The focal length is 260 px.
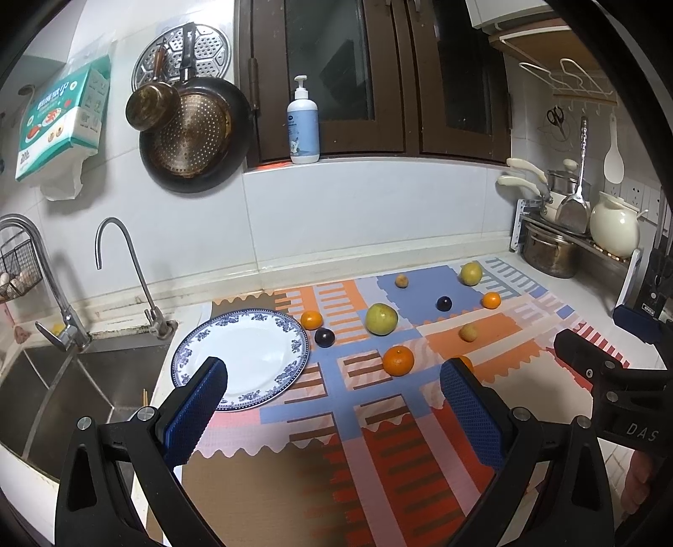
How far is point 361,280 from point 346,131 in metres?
0.333

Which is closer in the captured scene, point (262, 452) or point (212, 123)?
point (262, 452)

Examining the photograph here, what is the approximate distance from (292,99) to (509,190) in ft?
2.038

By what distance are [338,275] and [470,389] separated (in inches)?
19.33

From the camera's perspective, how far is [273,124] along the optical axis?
1.496 feet

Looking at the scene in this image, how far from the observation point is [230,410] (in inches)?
10.46

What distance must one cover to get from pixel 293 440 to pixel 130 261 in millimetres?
506

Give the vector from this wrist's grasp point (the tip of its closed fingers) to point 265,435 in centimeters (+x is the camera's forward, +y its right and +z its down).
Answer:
(11.9, -7.6, 13.4)

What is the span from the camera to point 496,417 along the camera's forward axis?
6.2 centimetres

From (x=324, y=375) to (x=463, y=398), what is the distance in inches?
10.43

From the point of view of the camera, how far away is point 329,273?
559 millimetres

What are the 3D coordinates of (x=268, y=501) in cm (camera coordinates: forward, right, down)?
(17.9, -6.3, 20.7)

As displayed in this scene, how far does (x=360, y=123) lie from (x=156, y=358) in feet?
2.092

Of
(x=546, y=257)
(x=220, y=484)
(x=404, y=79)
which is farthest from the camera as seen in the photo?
(x=546, y=257)

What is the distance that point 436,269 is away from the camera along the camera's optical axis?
57.0 cm

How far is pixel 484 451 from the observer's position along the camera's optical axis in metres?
0.062

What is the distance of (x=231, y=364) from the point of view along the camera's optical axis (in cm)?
34.8

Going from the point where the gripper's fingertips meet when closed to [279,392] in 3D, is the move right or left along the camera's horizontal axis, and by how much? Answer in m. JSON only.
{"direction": "left", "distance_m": 0.065}

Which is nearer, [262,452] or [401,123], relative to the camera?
[262,452]

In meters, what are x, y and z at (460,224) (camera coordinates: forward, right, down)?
(0.595, 0.327, -0.160)

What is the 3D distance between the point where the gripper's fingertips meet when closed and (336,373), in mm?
217

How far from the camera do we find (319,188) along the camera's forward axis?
483 mm

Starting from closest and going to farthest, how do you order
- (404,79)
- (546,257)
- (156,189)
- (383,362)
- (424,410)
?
(424,410), (383,362), (156,189), (404,79), (546,257)

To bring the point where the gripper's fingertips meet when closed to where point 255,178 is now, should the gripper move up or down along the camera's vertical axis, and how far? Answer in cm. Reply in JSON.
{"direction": "up", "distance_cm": 23.8}

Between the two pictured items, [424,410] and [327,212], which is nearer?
[424,410]

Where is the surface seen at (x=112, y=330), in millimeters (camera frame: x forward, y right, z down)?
(433, -514, 103)

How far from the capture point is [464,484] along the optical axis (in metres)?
0.174
